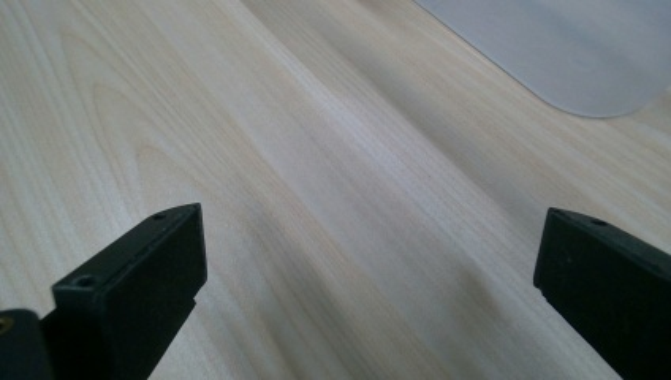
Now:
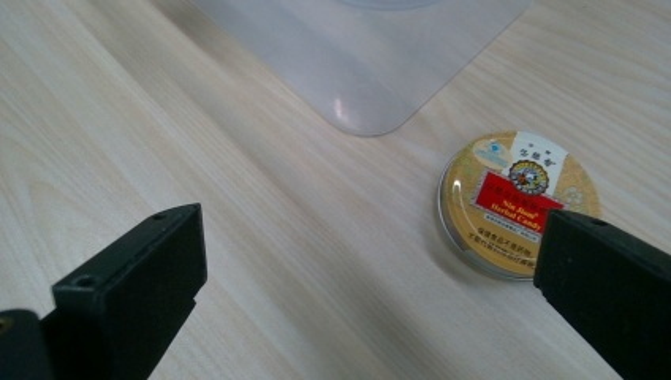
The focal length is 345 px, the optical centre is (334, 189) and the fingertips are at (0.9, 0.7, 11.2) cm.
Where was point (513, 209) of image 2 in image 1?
out of view
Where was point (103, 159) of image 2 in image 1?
[228, 122]
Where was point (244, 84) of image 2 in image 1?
[412, 42]
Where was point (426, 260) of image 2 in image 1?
out of view
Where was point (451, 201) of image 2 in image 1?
out of view
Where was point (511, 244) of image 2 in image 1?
out of view
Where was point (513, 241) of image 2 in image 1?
out of view
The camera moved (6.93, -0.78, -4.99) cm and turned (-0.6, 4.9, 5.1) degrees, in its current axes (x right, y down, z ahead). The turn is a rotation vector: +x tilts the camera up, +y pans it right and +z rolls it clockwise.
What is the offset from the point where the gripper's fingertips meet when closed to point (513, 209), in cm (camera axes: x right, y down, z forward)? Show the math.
Match in image 1: out of view, so can't triangulate
Depth by eye ~ 15.4 cm
Right of the camera = (x - centre x) * depth / focal length = (513 - 334) * 15.4 / 345 = 8.0 cm
Down from the camera = (y - centre y) * depth / focal length = (209 - 189) * 15.4 / 345 = 0.9 cm
Offset = (right, down, depth) - fingertips = (8.0, 0.9, 15.4) - (0.9, 0.7, 11.2) = (7.1, 0.2, 4.2) cm
Between the fingers? no
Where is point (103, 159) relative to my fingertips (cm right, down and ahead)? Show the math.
Match in image 1: (228, 122)
Lens distortion: small
Without the rotation = (228, 122) rotated by (0.6, -4.9, -5.1) degrees = (189, 127)
Shift in x = 189 - 103 = 86 px
Pixels from centre = 189 - 334 = -145 px
Depth = (focal length * move right - pixels from centre * move ahead) / shift = (345 * 6.93 - (-145) * (-4.99)) / 86 = (2390.85 - 723.55) / 86 = 1667.3 / 86 = 19.4 cm
Right of the camera = (x - centre x) * depth / focal length = (103 - 334) * 19.4 / 345 = -13.0 cm
Down from the camera = (y - centre y) * depth / focal length = (159 - 189) * 19.4 / 345 = -1.7 cm
Offset = (right, down, depth) - fingertips = (-13.0, -1.7, 19.4) - (0.9, 0.7, 11.2) = (-13.9, -2.4, 8.2) cm
Between the fingers? no
